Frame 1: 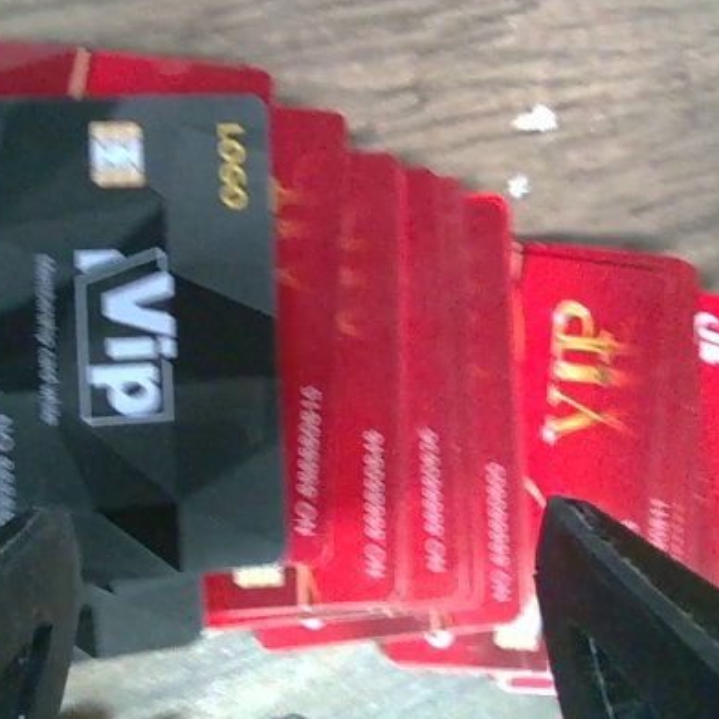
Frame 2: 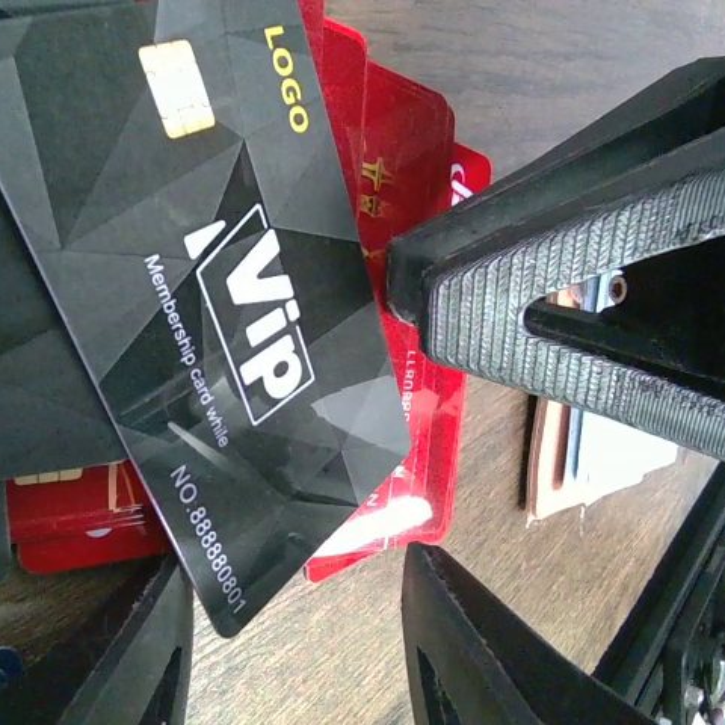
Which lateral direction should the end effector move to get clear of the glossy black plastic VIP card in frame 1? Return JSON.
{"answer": "right"}
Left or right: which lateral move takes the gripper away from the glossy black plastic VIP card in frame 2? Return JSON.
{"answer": "right"}
